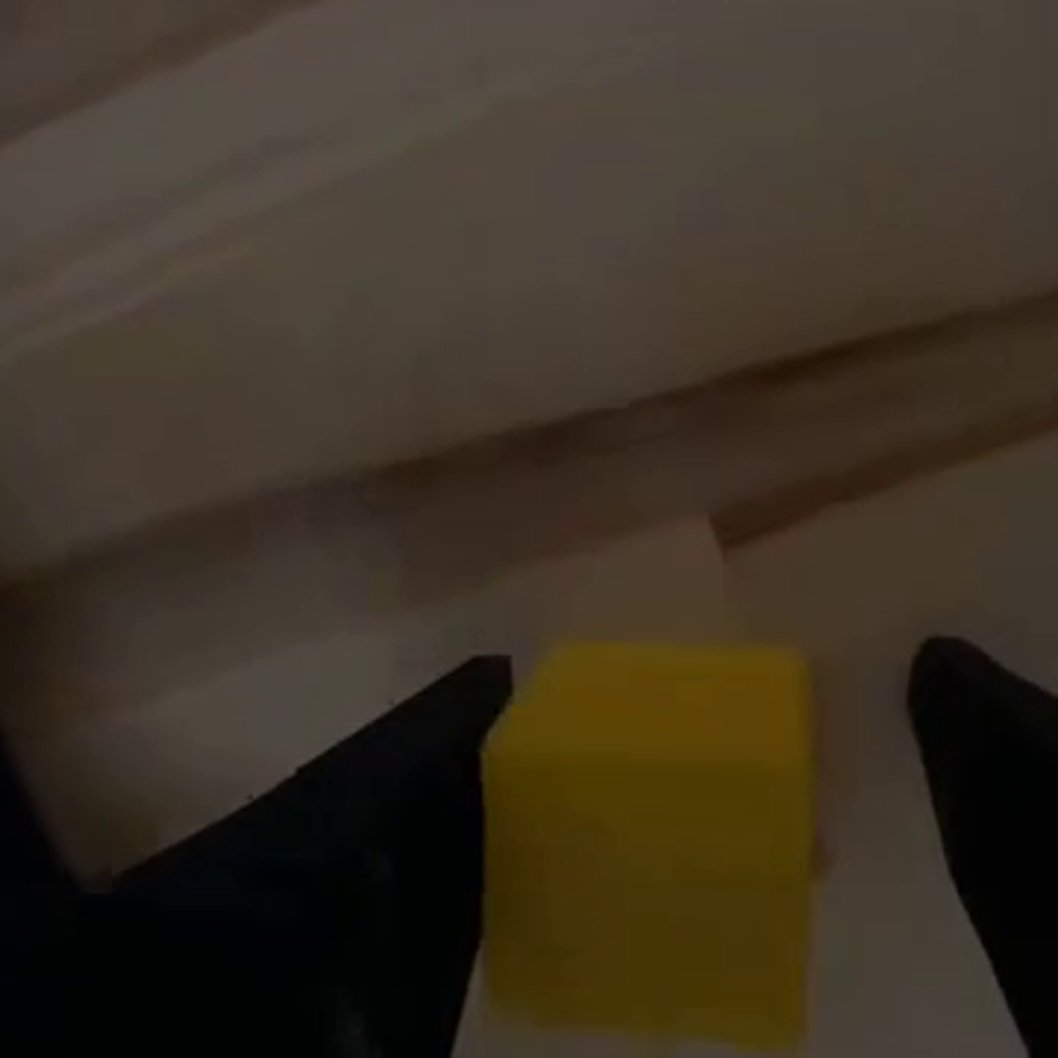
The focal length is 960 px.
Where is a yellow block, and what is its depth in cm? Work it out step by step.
Pixel: (650, 736)
Endpoints: (486, 846), (812, 846)
Span in pixels = 812 - 486 = 326 px
True span: about 2.8 cm
Depth = focal length * true span / span in pixels = 960 * 2.8 / 326 = 8.2 cm
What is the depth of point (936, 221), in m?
0.094
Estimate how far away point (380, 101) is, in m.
0.100
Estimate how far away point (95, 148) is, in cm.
10.6
